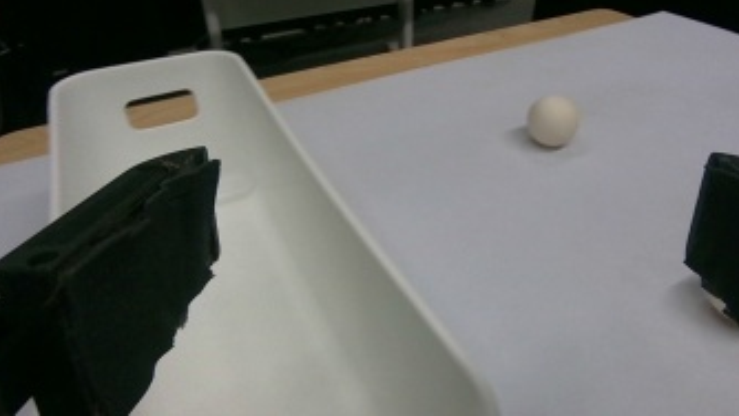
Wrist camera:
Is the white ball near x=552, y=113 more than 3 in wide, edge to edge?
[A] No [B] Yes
[A] No
